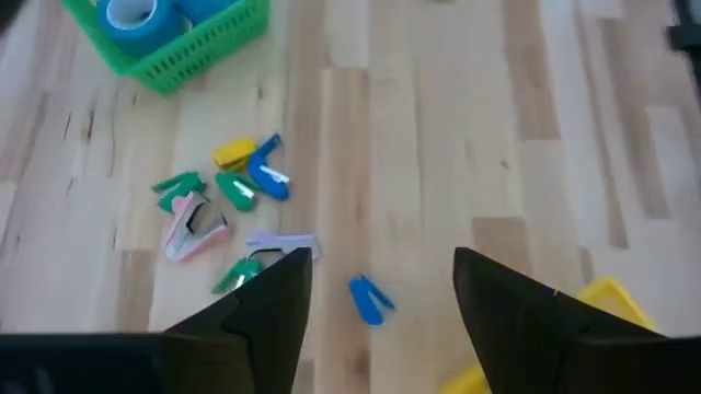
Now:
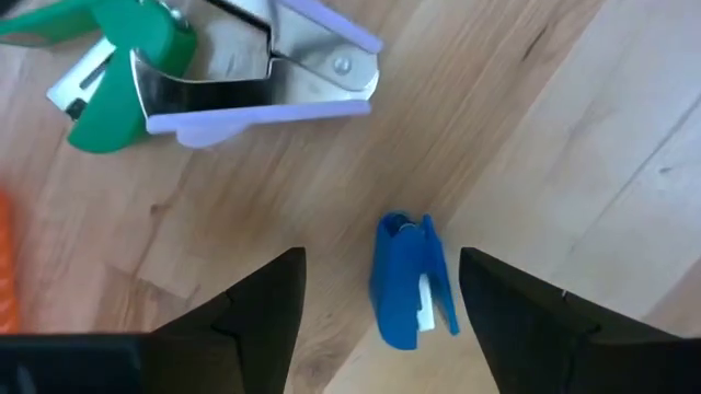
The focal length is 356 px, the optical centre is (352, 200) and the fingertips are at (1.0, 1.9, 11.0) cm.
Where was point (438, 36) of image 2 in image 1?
[328, 223]
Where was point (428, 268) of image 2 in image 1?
[369, 289]
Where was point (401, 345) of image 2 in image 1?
[378, 322]
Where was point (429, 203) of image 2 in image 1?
[360, 270]
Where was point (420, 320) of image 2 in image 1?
[378, 309]
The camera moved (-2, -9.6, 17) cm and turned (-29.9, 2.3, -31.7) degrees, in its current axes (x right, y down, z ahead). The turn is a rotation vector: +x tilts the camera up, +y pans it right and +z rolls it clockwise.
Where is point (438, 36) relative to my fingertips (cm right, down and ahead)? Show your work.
Match in image 1: (328, 223)
Lens distortion: small
Corrected for the turn = (328, 223) rotated by (29.9, -2.3, 31.7) degrees = (356, 12)
Parallax in x = 356 - 438 = -82 px
Pixels from centre = 356 - 352 = 4 px
Depth = (focal length * move right - pixels from centre * move ahead) / parallax = (356 * (-2) - 4 * 17) / (-82) = (-712 - 68) / (-82) = -780 / (-82) = 9.5 cm
Right of the camera = (x - centre x) * depth / focal length = (438 - 352) * 9.5 / 356 = 2.3 cm
Down from the camera = (y - centre y) * depth / focal length = (36 - 200) * 9.5 / 356 = -4.4 cm
Offset = (right, down, depth) - fingertips = (2.3, -4.4, 9.5) - (1.0, 1.9, 11.0) = (1.3, -6.3, -1.5) cm
Would the fingertips close on that exact spot? no
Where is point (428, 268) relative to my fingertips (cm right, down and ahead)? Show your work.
Match in image 1: (369, 289)
Lens distortion: small
Corrected for the turn = (369, 289) rotated by (29.9, -2.3, 31.7) degrees = (357, 100)
Parallax in y = 100 - 268 = -168 px
Pixels from centre = 100 - 200 = -100 px
Depth = (focal length * move down - pixels from centre * move ahead) / parallax = (356 * (-9.6) - (-100) * 17) / (-168) = (-3417.6 - (-1700)) / (-168) = -1717.6 / (-168) = 10.2 cm
Right of the camera = (x - centre x) * depth / focal length = (428 - 352) * 10.2 / 356 = 2.2 cm
Down from the camera = (y - centre y) * depth / focal length = (268 - 200) * 10.2 / 356 = 1.9 cm
Offset = (right, down, depth) - fingertips = (2.2, 1.9, 10.2) - (1.0, 1.9, 11.0) = (1.2, 0.0, -0.8) cm
Would the fingertips close on that exact spot? yes
